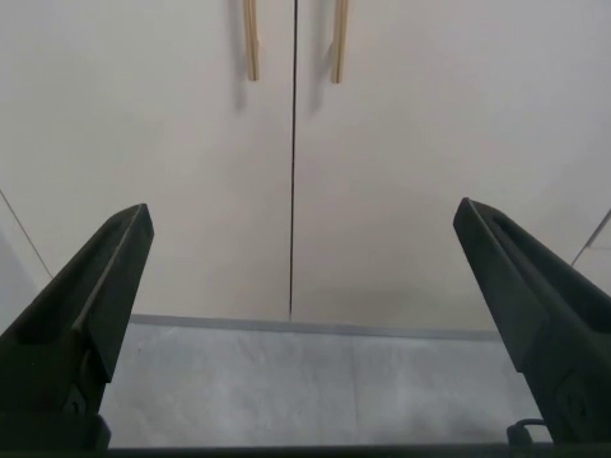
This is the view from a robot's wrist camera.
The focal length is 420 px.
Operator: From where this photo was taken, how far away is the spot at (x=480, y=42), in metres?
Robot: Roughly 0.388 m.
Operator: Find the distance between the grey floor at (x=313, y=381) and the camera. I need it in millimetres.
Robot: Looks like 739 mm.
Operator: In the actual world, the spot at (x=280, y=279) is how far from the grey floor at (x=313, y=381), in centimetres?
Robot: Close to 24.2 cm.
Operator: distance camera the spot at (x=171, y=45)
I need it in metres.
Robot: Roughly 0.378 m from the viewpoint.
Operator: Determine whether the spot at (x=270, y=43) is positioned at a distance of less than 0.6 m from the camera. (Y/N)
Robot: Y.
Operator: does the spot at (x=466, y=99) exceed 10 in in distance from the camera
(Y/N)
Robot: Y.
